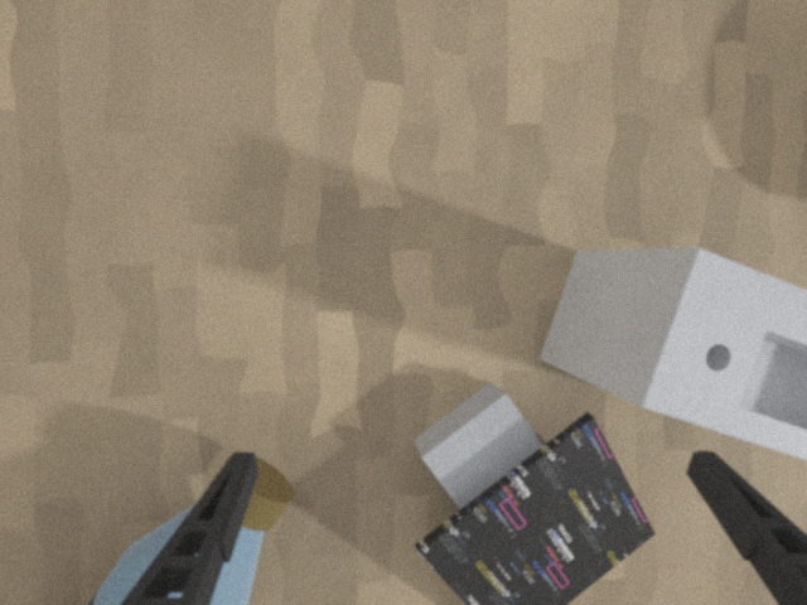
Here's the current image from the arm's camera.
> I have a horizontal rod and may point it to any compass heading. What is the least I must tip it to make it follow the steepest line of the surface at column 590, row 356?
around 90 deg
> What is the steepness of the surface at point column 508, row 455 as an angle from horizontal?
around 0 deg
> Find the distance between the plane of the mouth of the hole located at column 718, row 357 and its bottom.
around 0.8 centimeters
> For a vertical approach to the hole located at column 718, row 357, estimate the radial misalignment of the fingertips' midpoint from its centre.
around 9.1 centimeters
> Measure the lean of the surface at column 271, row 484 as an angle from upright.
around 0 deg
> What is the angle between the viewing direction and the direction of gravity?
around 10 deg
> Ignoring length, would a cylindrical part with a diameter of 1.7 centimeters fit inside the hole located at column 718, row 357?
no
